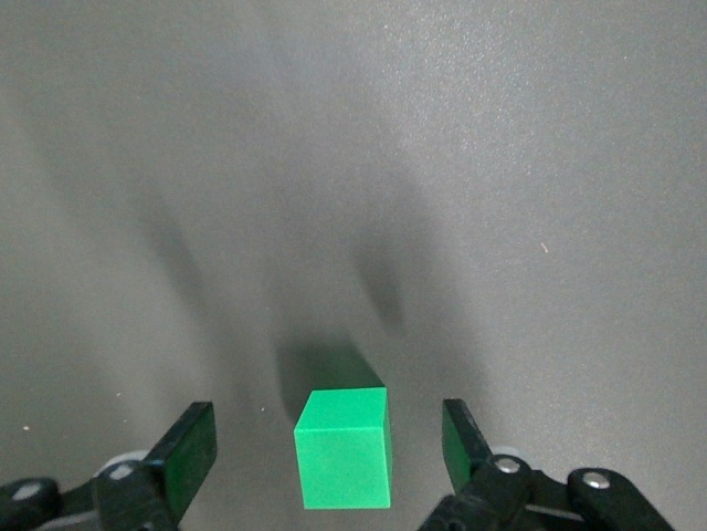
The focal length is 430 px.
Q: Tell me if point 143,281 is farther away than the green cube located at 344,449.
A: yes
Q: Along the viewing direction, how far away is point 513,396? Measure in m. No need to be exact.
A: 0.19
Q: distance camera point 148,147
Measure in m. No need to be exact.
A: 0.18
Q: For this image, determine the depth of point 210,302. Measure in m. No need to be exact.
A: 0.19
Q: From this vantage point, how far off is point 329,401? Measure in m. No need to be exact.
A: 0.18
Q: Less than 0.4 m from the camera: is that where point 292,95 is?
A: yes
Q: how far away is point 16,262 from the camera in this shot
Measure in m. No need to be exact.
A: 0.20
